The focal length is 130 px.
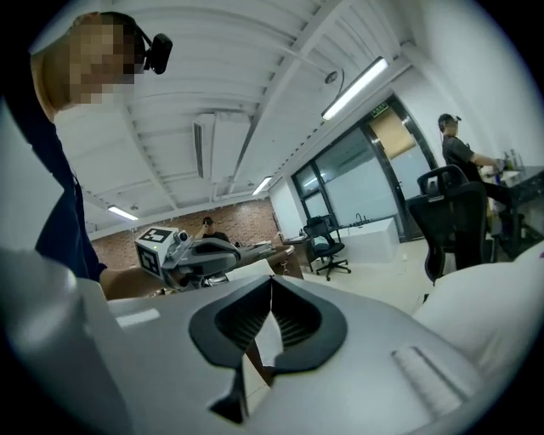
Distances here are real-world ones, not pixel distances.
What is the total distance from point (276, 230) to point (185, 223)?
3172 millimetres

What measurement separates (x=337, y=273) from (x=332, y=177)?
7.460ft

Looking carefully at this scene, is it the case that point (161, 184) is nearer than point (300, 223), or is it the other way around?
point (161, 184)

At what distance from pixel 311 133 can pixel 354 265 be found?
293.0 centimetres

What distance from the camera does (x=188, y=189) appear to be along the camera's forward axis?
297.2cm

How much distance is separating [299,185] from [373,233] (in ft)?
9.023

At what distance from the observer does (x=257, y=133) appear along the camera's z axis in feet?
6.132

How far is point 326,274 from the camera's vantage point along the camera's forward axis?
2009 mm

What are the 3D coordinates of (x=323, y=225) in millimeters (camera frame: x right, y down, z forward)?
(1044, 265, 2547)

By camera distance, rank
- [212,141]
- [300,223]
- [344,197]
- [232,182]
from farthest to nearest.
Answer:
1. [300,223]
2. [232,182]
3. [344,197]
4. [212,141]

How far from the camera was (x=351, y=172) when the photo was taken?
2.575 metres

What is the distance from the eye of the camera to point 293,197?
404.2cm

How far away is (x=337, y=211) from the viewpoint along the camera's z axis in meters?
3.152

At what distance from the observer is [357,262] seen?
6.789ft

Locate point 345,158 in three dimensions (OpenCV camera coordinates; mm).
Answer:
(1674, -1258, 2605)

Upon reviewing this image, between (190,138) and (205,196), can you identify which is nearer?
(190,138)

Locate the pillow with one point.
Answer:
(496, 293)

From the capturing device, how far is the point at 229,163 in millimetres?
2201
